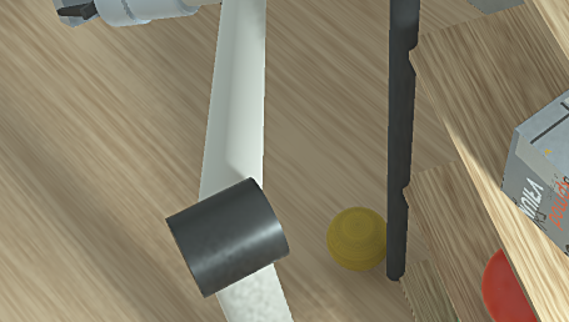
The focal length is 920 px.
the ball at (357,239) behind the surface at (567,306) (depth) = 392 mm
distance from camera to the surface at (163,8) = 950 mm
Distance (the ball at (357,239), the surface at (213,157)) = 304 mm
